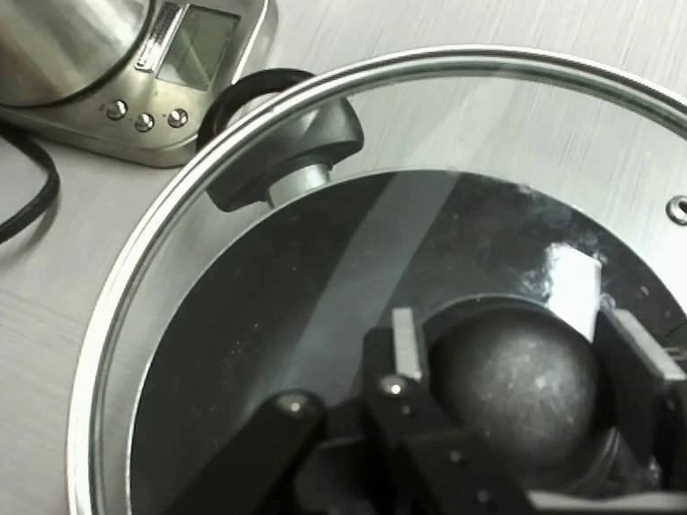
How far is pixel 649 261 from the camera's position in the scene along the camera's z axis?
0.708 feet

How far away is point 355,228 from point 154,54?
309 millimetres

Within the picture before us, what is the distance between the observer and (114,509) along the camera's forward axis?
20.0 cm

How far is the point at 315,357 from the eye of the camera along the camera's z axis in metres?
0.22

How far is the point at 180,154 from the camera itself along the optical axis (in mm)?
459

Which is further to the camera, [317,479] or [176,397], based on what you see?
[176,397]

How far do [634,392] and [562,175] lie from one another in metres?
0.11

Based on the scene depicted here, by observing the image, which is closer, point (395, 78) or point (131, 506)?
point (131, 506)

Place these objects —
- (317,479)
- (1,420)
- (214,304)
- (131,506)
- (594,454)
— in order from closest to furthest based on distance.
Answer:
(317,479) < (594,454) < (131,506) < (214,304) < (1,420)

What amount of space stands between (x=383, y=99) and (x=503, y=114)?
0.04 metres

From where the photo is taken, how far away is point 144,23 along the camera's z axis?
0.48 metres

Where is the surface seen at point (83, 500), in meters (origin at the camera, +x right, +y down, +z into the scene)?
(-0.075, 0.071, 0.193)

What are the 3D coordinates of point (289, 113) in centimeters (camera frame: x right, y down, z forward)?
(-1.9, -5.2, 23.9)

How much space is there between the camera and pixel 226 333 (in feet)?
0.72

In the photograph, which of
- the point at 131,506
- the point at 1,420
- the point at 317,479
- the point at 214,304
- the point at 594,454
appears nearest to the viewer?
the point at 317,479

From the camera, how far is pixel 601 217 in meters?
0.22

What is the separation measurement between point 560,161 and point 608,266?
0.04 metres

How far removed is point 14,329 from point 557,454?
0.40 meters

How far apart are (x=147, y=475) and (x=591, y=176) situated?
0.588 ft

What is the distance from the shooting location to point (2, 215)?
47.3cm

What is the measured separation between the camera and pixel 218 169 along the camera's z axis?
0.766ft

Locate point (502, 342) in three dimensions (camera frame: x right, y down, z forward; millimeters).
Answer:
(40, 21, 161)

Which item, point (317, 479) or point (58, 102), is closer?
point (317, 479)
